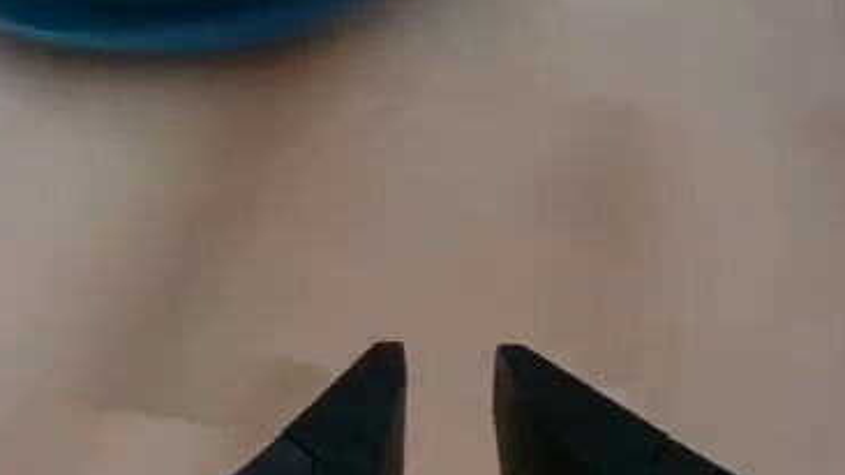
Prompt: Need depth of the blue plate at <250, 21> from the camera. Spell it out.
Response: thirty centimetres

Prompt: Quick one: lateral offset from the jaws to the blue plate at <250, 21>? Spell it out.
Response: seven centimetres left

